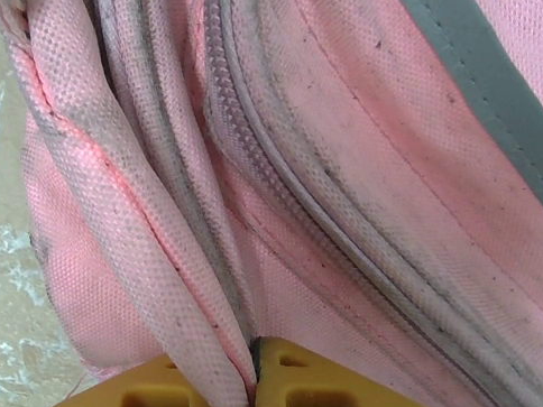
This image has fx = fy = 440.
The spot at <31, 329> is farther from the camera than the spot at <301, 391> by 4.1 inches.
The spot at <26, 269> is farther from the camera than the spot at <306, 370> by 3.8 inches.
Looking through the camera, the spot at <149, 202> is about 2.9 inches away.
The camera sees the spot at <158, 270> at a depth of 2.8 inches.
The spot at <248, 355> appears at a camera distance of 2.9 inches.
